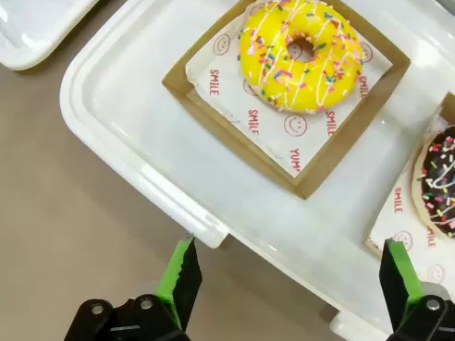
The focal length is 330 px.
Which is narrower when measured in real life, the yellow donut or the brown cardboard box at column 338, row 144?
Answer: the yellow donut
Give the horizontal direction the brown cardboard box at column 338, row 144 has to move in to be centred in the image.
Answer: left
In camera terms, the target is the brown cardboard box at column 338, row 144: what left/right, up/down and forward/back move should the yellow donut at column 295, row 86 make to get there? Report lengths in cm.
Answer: 3.3cm to the right, 4.0cm down and 1.7cm forward
